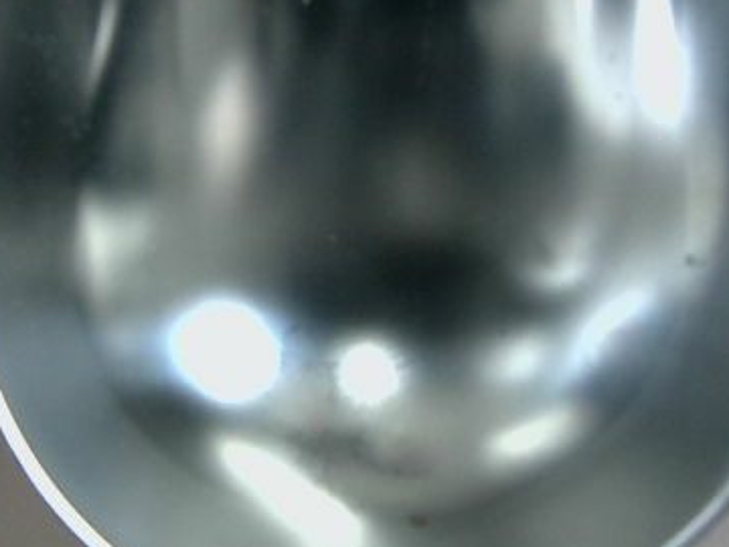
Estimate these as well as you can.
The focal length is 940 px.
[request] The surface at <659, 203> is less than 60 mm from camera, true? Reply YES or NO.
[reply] NO
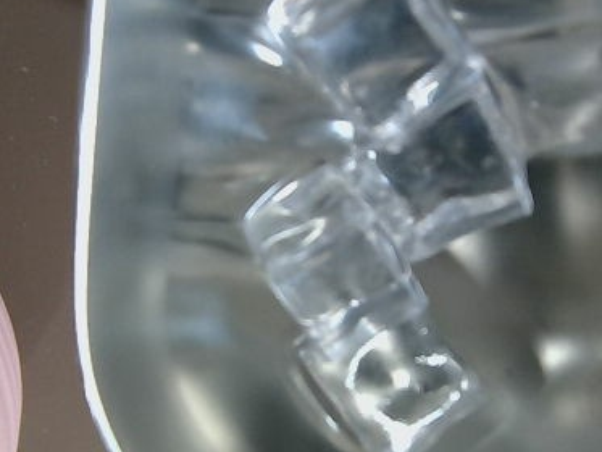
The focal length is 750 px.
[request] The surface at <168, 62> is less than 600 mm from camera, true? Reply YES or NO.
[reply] YES
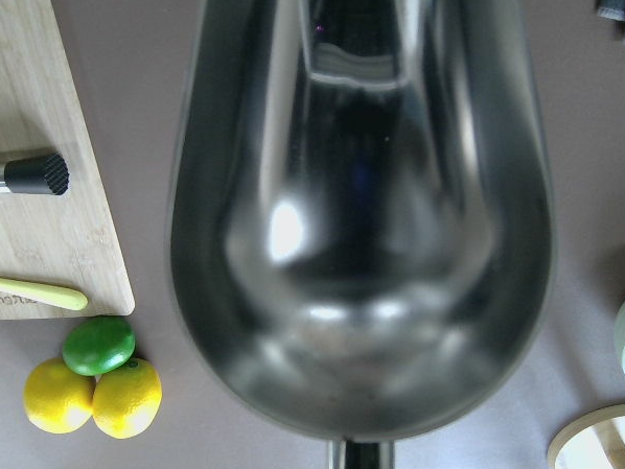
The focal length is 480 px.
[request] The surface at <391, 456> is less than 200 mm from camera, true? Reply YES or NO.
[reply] YES
